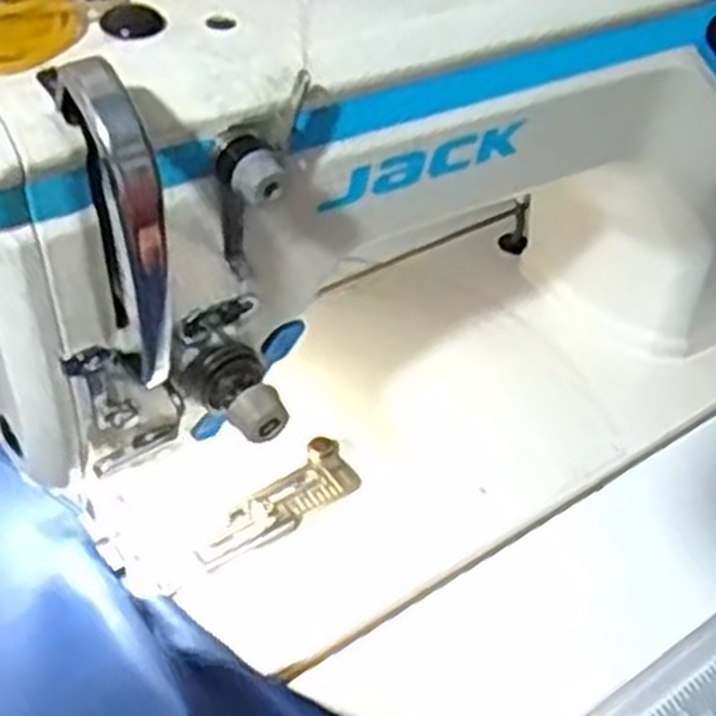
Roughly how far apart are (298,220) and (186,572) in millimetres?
174

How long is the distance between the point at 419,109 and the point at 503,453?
20.7 cm

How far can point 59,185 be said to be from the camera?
26.7 centimetres

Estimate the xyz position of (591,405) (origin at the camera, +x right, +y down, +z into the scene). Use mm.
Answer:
(116, 23, 500)

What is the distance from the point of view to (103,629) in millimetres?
391

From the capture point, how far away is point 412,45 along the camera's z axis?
0.30m

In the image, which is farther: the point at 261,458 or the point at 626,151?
the point at 261,458

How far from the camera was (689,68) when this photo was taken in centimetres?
36.0

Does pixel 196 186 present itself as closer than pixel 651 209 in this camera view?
Yes

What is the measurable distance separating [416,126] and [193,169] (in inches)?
2.86

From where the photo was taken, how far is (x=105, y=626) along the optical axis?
39.2 cm

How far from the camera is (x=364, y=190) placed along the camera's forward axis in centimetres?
31.9

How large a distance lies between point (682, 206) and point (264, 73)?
220mm

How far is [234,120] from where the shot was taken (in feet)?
0.91

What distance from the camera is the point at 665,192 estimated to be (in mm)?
415

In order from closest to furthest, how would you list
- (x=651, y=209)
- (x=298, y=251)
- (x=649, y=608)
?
(x=298, y=251), (x=651, y=209), (x=649, y=608)

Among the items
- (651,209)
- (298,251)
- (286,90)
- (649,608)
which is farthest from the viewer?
(649,608)

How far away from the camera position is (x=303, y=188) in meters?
0.31

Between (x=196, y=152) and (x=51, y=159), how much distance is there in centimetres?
3.9

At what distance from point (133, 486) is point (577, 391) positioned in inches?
8.63

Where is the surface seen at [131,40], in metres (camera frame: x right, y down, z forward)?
(-0.061, -0.086, 0.282)

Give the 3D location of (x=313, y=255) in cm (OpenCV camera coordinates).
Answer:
(-1.4, -3.3, 32.7)

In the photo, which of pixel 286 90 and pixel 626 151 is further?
pixel 626 151
